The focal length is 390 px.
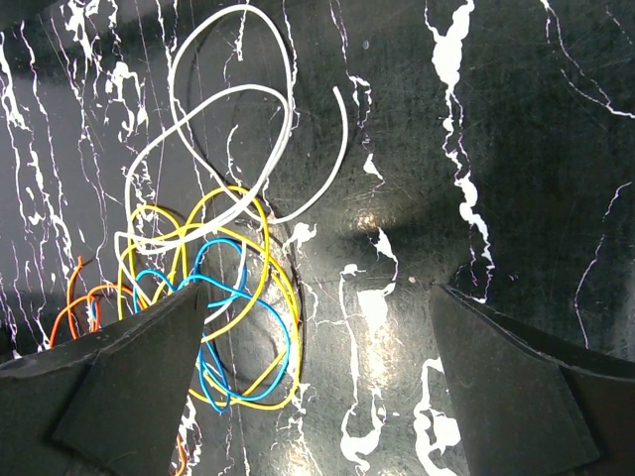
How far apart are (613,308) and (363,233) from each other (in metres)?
0.095

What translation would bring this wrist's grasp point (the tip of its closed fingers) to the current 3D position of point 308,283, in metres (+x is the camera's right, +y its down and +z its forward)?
(-0.005, 0.001, 0.041)

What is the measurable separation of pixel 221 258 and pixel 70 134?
150mm

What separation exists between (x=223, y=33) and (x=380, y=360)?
17.4 cm

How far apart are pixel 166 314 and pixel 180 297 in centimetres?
1.4

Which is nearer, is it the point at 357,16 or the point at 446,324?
the point at 446,324

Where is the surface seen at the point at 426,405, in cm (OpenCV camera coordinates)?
(4.6, 7.2, 17.2)

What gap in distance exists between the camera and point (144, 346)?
0.097 m

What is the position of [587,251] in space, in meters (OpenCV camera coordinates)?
(0.092, 0.003, 0.133)

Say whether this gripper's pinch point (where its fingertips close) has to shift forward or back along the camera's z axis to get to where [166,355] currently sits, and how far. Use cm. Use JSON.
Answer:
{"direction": "back", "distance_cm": 3.8}

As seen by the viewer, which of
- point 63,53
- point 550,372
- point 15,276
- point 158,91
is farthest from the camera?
point 15,276

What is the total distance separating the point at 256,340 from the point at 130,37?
18.6 cm

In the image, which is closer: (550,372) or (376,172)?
(550,372)

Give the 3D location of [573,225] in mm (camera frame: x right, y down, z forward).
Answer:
(88, -6, 134)

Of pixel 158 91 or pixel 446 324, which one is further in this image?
pixel 158 91

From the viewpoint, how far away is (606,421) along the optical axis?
0.189ft

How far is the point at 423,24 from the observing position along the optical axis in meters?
0.146

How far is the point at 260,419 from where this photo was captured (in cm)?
22.2

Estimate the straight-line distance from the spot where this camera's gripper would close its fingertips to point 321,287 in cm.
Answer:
3.8

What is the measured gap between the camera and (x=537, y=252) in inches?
5.53

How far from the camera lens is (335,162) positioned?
0.172 m

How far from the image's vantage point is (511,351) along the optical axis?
0.282 feet

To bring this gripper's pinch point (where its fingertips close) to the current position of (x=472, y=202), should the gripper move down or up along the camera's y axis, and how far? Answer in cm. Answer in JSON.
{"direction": "up", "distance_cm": 3.4}

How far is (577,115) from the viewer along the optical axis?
0.420 ft

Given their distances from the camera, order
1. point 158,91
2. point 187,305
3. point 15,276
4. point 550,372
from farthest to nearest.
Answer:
point 15,276 → point 158,91 → point 187,305 → point 550,372

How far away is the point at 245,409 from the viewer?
0.742ft

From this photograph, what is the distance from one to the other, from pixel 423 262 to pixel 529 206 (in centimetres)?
4.5
